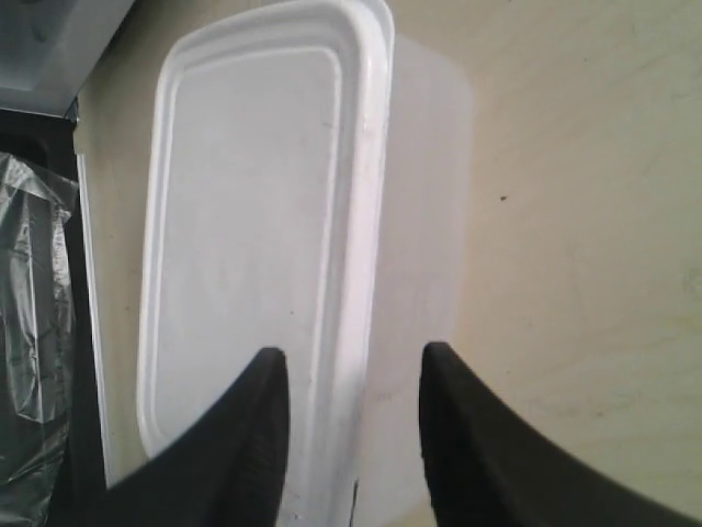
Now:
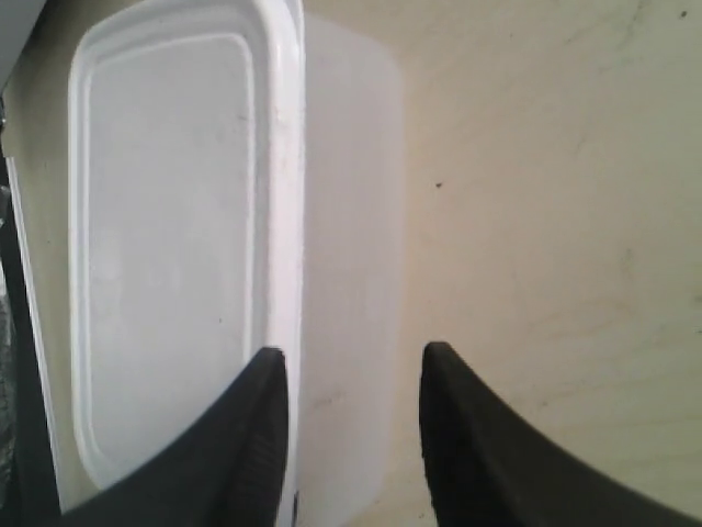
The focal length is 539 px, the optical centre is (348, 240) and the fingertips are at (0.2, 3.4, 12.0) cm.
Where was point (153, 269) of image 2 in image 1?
[225, 262]
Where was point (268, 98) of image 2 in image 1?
[355, 107]
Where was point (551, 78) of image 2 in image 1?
[622, 103]
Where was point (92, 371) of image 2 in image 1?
[158, 355]
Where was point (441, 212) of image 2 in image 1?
[504, 224]
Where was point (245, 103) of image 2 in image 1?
[330, 112]
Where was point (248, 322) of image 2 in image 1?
[319, 315]
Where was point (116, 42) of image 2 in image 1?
[206, 51]
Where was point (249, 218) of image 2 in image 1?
[326, 219]
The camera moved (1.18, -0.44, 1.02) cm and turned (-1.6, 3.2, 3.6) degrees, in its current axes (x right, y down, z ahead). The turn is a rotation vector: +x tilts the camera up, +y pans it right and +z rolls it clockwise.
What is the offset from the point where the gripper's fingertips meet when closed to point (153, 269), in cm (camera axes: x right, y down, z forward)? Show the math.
Same point in image 1: (225, 262)
Lens distortion: small
With the camera's turn undone = (225, 262) rotated by (1.6, -3.2, -3.6) degrees = (194, 256)
Shift in x = 194 − 153 = 41 px
Pixels from centre = 194 − 348 = -154 px
Depth = (focal length × move right − pixels from centre × move ahead) / shift = (539 × 1.18 − (-154) × 1.02) / 41 = (636.02 − (-157.08)) / 41 = 793.1 / 41 = 19.3 cm
Right of the camera = (x − centre x) × depth / focal length = (153 − 348) × 19.3 / 539 = -7.0 cm
Down from the camera = (y − centre y) × depth / focal length = (269 − 240) × 19.3 / 539 = 1.0 cm
From the fingertips = (right, down, depth) − fingertips = (-7.0, 1.0, 19.3) − (0.2, 3.4, 12.0) = (-7.2, -2.4, 7.3) cm
Would closing now pinch that exact spot? no
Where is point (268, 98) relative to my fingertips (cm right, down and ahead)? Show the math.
Same point in image 1: (355, 107)
Lens distortion: small
With the camera's turn undone = (355, 107) rotated by (1.6, -3.2, -3.6) degrees = (316, 92)
Shift in x = 316 − 268 = 48 px
Pixels from centre = 316 − 348 = -32 px
Depth = (focal length × move right − pixels from centre × move ahead) / shift = (539 × 1.18 − (-32) × 1.02) / 48 = (636.02 − (-32.64)) / 48 = 668.66 / 48 = 13.9 cm
Right of the camera = (x − centre x) × depth / focal length = (268 − 348) × 13.9 / 539 = -2.1 cm
Down from the camera = (y − centre y) × depth / focal length = (98 − 240) × 13.9 / 539 = -3.7 cm
From the fingertips = (right, down, depth) − fingertips = (-2.1, -3.7, 13.9) − (0.2, 3.4, 12.0) = (-2.3, -7.1, 1.9) cm
Would closing now pinch that exact spot? no
